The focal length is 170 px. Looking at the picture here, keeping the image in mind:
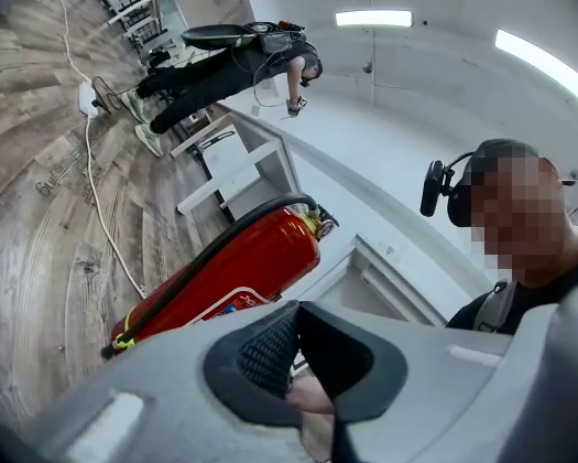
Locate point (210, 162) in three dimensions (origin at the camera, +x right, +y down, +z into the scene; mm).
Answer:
(-1444, -1249, 2772)

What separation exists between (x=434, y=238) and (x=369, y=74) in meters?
2.62

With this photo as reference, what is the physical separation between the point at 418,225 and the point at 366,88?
2484mm

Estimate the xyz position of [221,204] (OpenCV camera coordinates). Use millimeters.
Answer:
(-856, -338, 2031)

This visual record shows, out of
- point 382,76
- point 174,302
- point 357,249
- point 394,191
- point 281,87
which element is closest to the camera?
point 174,302

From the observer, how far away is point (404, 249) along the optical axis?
1.25 m

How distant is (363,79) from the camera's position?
197.7cm

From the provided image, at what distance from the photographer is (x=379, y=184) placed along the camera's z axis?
1.49 m

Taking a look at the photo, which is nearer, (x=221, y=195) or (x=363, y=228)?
(x=363, y=228)

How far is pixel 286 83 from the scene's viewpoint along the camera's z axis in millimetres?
2735

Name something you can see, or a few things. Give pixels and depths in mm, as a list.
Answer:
- fire extinguisher (224, 279): 196 mm

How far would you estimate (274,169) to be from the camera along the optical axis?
128.3 cm

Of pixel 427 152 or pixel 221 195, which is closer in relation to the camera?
pixel 427 152

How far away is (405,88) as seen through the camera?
1.59 m

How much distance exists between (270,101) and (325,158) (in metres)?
2.25

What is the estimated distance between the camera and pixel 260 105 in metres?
2.89

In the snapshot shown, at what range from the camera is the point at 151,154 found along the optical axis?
0.85 metres

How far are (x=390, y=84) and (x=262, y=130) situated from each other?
2.42m
